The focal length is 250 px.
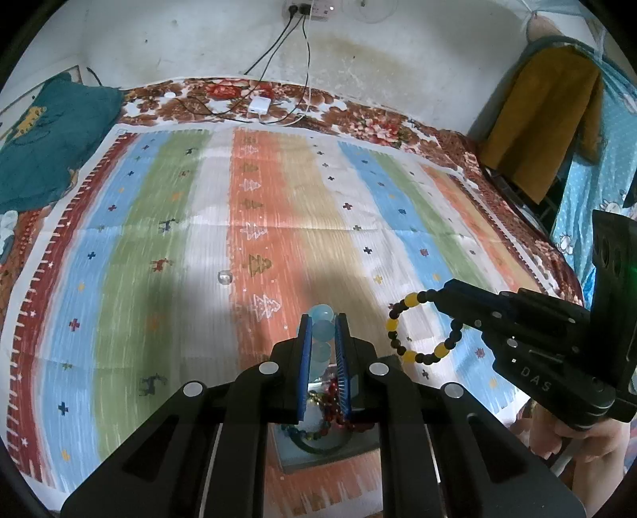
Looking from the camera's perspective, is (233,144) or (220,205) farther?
(233,144)

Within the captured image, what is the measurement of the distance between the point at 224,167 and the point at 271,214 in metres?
0.180

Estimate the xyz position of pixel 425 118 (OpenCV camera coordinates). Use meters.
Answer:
(0.548, -0.772, 1.054)

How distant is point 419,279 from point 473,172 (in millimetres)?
953

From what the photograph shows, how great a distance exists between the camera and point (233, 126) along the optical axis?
0.597 meters

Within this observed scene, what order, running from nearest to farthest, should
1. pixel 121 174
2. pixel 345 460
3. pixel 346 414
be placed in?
pixel 346 414 < pixel 345 460 < pixel 121 174

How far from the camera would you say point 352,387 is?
0.070 meters

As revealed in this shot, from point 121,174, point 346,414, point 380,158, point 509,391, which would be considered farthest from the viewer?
point 380,158

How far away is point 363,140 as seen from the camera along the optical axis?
80.5cm

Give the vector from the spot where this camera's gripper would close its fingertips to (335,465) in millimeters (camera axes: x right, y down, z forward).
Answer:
(14, 179, 64)

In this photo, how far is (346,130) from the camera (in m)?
0.799

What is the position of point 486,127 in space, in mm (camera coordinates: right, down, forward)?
(1039, -862, 1115)

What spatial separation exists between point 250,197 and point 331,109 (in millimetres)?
644

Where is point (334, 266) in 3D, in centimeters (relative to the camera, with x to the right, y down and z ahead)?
(1.9, 0.5, 38.3)

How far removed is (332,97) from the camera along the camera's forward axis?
2.806ft

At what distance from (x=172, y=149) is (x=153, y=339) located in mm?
463

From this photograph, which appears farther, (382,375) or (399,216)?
(399,216)

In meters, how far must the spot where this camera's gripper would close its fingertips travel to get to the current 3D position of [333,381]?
0.151

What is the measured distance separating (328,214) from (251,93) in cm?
69.7

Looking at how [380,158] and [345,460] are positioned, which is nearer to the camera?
[345,460]

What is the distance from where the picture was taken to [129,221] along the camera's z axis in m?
0.310

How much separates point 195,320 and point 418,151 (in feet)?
3.375

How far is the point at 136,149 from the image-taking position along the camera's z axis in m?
0.432

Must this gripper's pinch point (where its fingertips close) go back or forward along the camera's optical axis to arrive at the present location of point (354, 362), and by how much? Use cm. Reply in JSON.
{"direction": "back", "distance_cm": 5.0}

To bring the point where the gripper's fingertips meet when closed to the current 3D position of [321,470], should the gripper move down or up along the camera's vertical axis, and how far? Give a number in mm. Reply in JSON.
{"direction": "down", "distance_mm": 180}

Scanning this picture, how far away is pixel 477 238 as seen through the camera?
61.6 cm

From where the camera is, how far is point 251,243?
36.3 cm
